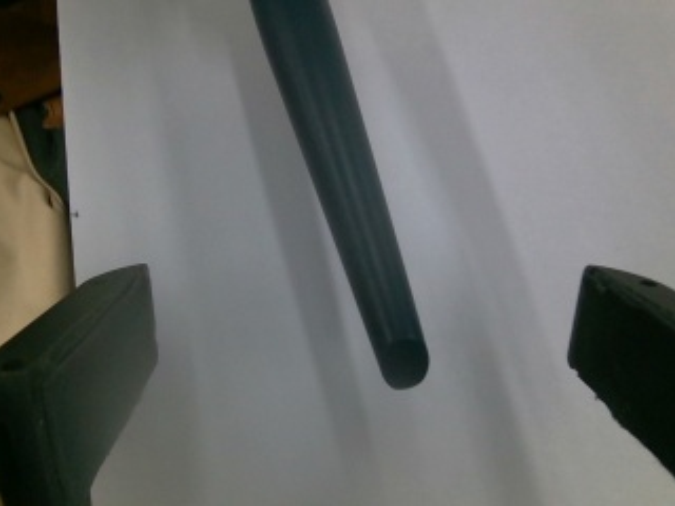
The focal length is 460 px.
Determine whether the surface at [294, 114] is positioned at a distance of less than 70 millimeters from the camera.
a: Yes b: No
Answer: b: No
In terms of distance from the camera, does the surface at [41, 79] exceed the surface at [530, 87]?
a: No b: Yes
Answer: b: Yes
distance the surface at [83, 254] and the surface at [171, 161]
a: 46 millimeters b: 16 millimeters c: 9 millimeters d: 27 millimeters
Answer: a: 46 millimeters
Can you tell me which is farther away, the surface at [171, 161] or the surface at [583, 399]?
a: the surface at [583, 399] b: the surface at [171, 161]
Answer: b: the surface at [171, 161]
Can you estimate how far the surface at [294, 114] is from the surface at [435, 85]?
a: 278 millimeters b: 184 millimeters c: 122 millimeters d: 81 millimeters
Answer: d: 81 millimeters
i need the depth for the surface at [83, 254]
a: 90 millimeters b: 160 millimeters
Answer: b: 160 millimeters
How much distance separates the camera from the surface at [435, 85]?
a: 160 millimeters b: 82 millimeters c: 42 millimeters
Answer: a: 160 millimeters
